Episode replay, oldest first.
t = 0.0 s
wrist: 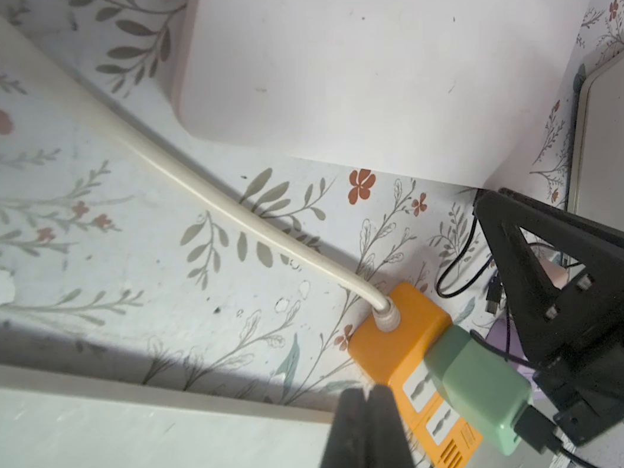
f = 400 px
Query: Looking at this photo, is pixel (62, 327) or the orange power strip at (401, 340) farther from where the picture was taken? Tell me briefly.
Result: My answer is the orange power strip at (401, 340).
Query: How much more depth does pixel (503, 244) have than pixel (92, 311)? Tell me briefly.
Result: Close to 6.7 cm.
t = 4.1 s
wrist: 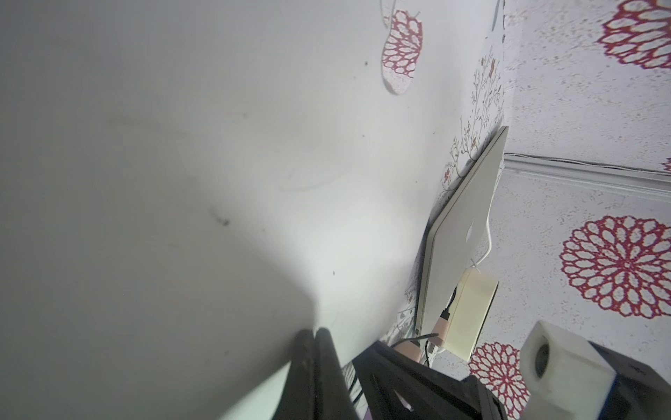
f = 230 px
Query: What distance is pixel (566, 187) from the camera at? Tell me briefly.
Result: Maybe 59.2 cm.
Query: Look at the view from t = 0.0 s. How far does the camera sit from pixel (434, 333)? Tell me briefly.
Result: Roughly 19.0 cm from the viewpoint.
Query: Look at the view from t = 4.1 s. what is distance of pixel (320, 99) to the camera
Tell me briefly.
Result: Estimated at 7.1 cm.
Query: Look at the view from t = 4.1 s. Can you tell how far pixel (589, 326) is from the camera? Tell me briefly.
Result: About 54.3 cm.
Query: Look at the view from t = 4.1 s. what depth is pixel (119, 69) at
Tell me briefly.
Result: I'd say 3.8 cm.
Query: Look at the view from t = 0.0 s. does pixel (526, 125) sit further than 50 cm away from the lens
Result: no
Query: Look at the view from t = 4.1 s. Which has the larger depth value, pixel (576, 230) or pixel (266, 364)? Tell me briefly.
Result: Pixel (576, 230) is the farther one.
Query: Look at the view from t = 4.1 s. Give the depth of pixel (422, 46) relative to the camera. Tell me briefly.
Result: The depth is 11.0 cm.
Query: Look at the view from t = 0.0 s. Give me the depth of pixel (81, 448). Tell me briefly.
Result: Close to 13.9 cm.
